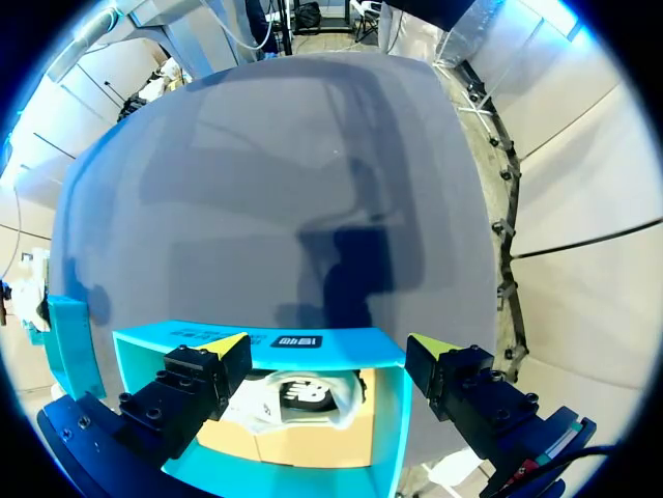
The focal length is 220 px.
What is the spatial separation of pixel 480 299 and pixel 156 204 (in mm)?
646

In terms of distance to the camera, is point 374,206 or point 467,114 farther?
point 467,114

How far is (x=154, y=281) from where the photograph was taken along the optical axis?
1.054 feet

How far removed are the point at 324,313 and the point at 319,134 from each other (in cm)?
30.5

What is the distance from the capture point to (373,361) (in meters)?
0.170

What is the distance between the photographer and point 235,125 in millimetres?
361

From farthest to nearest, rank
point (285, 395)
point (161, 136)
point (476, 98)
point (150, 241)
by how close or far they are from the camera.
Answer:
1. point (476, 98)
2. point (161, 136)
3. point (150, 241)
4. point (285, 395)

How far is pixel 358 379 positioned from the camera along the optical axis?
241 mm

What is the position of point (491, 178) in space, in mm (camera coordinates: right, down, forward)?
(1128, -522, 1157)

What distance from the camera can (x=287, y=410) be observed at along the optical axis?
224mm

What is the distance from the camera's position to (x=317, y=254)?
0.324 metres

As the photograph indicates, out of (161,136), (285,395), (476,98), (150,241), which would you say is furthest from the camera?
(476,98)

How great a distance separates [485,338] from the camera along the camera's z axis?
301 millimetres

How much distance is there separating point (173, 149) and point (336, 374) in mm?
534

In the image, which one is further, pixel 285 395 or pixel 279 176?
pixel 279 176

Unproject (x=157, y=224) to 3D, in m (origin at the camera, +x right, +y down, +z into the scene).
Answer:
(-0.343, -0.058, 0.336)

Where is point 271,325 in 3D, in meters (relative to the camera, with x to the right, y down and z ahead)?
(-0.087, 0.107, 0.310)

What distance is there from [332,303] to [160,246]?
1.122 feet

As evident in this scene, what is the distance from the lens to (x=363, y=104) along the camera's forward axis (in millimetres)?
363

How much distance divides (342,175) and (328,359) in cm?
27.4

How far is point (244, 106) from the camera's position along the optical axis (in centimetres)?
36.8

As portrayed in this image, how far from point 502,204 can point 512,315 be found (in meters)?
0.752

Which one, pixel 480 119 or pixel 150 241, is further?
pixel 480 119
